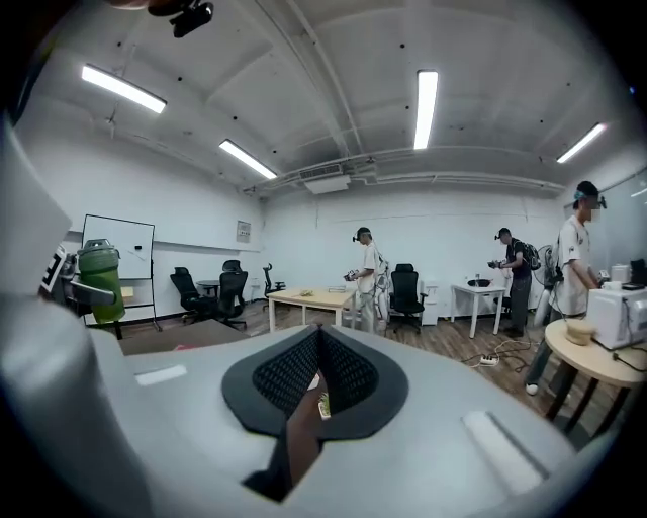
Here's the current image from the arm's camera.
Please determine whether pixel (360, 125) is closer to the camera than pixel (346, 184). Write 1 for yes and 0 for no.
1
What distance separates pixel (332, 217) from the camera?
3.6 m
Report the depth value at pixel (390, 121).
2.1 m
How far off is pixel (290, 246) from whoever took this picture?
4.0 m
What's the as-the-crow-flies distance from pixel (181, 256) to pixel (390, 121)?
4.7 m
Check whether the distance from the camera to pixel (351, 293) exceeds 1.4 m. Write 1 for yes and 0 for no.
1
